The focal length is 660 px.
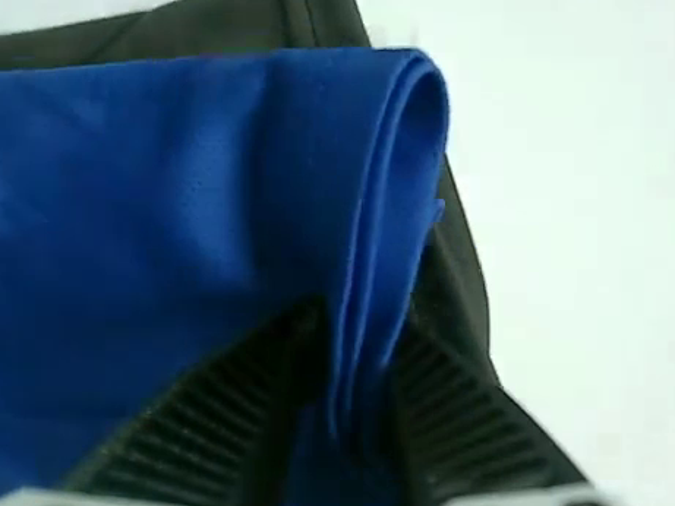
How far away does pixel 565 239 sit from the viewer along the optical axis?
19.9 cm

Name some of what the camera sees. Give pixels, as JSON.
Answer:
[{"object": "blue shirt", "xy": [116, 209]}]

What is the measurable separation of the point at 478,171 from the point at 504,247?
0.080ft

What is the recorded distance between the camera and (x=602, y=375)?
0.195 meters

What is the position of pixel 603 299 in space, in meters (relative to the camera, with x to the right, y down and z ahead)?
(0.081, 0.014, 0.198)

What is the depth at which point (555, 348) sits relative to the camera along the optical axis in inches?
7.62

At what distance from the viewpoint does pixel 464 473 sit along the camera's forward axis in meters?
0.087

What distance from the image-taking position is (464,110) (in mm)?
200

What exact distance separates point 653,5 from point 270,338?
0.605ft

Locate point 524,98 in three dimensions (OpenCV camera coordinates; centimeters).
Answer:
(5.9, -4.9, 20.4)

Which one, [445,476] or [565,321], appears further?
[565,321]

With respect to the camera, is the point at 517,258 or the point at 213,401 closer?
the point at 213,401

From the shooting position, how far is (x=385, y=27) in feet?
0.659

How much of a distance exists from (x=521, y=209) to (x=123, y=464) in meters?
0.143

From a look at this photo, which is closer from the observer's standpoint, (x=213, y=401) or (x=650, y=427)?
(x=213, y=401)

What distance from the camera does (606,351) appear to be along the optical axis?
0.643ft

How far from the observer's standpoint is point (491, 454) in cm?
9.0

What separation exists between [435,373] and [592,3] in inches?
6.39
